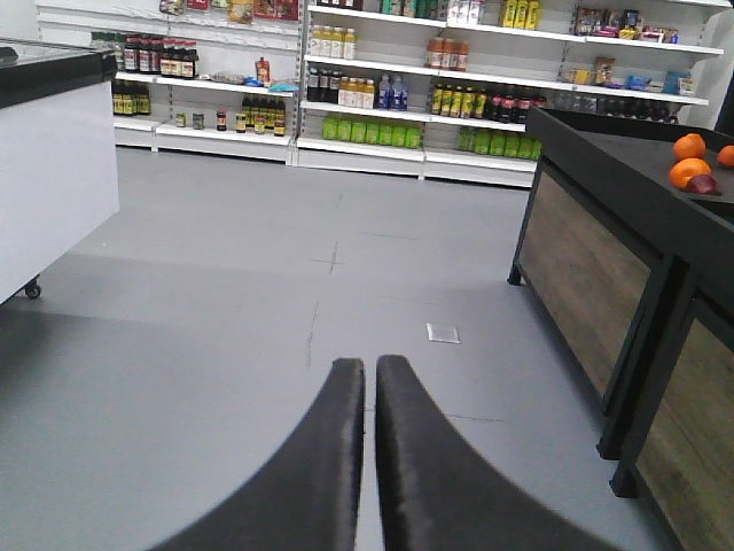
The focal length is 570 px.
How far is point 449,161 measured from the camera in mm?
3976

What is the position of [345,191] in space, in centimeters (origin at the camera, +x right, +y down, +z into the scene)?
(-11.7, -41.7, 358.2)

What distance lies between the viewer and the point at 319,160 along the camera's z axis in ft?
13.13

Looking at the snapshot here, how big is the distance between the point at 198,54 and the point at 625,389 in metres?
3.69

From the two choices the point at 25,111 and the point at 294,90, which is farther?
the point at 294,90

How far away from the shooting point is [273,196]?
3339 millimetres

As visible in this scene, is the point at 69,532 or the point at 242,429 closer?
the point at 69,532

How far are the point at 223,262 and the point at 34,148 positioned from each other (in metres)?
1.11

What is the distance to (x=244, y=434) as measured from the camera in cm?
149.7

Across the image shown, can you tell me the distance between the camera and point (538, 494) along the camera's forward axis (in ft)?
4.60

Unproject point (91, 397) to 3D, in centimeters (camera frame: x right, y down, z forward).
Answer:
(-74.6, 38.5, 157.0)

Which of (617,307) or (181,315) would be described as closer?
(617,307)

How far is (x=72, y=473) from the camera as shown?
1.32m

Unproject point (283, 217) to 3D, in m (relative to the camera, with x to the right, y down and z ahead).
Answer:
(-0.429, -0.212, 3.036)

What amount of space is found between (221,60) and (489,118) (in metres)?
1.96

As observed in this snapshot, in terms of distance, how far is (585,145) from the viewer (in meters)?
1.67

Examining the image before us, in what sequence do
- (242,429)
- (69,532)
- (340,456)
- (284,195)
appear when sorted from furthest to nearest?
(284,195)
(242,429)
(69,532)
(340,456)

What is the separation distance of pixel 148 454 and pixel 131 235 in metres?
1.44

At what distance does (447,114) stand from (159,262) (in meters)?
2.38

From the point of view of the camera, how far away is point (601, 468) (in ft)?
4.93

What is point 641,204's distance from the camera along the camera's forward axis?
134.1 cm

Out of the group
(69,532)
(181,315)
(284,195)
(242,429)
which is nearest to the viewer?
(69,532)

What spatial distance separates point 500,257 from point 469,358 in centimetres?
99.6
